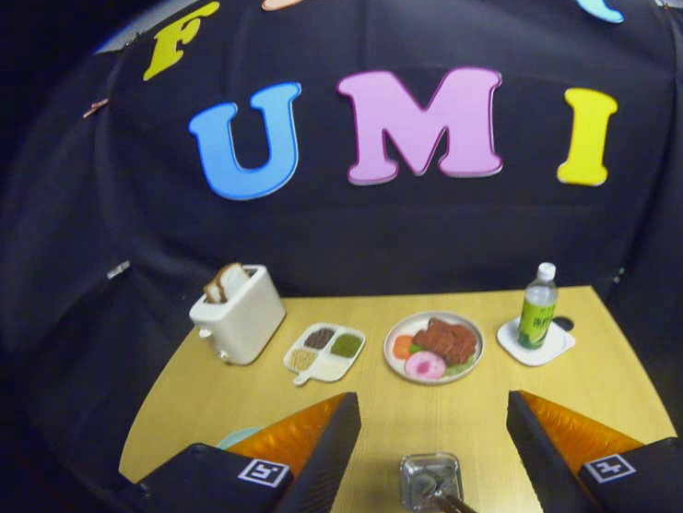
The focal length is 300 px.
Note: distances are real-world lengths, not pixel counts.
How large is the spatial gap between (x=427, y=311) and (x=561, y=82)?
0.704 meters

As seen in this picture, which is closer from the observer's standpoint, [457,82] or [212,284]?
[457,82]

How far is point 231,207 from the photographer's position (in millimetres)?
793

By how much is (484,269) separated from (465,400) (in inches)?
17.11

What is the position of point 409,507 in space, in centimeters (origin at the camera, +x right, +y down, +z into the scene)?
(5.0, 36.1, 24.9)

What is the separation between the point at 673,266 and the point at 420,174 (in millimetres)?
726

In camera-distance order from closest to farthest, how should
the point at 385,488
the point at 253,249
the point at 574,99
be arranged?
the point at 385,488, the point at 574,99, the point at 253,249

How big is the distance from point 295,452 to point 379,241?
691 mm

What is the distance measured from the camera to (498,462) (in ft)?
0.966

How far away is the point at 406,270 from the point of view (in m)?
0.788

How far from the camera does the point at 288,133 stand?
2.125 ft

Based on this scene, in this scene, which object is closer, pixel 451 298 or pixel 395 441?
pixel 395 441

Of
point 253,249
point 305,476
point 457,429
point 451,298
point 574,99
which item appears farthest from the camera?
point 253,249

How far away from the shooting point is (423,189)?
2.151 feet

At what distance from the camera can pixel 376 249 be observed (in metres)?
0.770

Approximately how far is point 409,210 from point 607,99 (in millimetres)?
591

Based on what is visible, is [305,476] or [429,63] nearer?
[305,476]

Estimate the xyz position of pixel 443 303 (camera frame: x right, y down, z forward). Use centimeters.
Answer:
(24.7, 13.0, 69.8)

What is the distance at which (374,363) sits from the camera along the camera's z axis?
1.858 feet

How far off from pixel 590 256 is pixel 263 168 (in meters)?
0.914

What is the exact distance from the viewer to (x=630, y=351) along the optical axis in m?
0.352

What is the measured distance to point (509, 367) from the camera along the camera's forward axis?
452 mm

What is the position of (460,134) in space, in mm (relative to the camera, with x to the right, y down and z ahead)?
(231, -308, 564)
